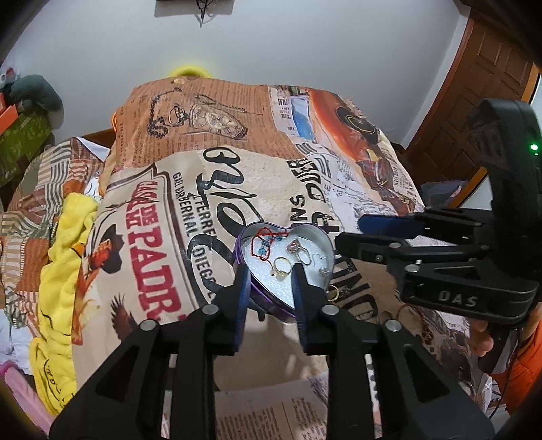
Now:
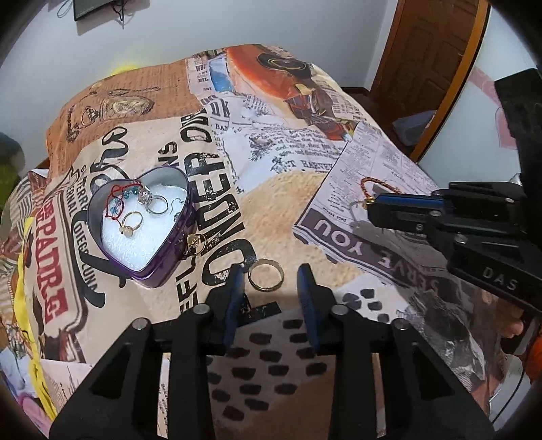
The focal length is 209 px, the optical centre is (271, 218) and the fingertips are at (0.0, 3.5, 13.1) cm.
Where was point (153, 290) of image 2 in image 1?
[291, 325]
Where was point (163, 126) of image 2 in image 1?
[275, 167]
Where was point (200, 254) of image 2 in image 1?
[334, 301]
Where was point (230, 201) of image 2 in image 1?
[348, 262]
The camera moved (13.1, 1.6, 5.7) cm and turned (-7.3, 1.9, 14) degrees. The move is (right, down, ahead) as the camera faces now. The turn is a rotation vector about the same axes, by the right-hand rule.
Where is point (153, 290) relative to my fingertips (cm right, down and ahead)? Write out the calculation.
Same point in image 1: (291, 325)
Lens distortion: too large to triangulate
Estimated depth ≈ 14.1 cm
Right of the camera ≈ -9.5 cm
Down from the camera ≈ 5.9 cm
From the fingertips = (right, down, depth) − fingertips = (-9.5, 5.9, 14.1) − (0.0, 3.5, 13.1) = (-9.5, 2.4, 1.0) cm
Is that point where the fingertips would close? no
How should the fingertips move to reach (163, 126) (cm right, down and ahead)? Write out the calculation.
Same point in image 1: (275, 167)
Lens distortion: too large to triangulate
Estimated depth ≈ 25.6 cm
Right of the camera ≈ -16.0 cm
Down from the camera ≈ -13.5 cm
From the fingertips = (right, down, depth) − fingertips = (-16.0, -13.5, 25.6) − (0.0, 3.5, 13.1) = (-16.0, -17.0, 12.5) cm
Is that point where the fingertips would close? no
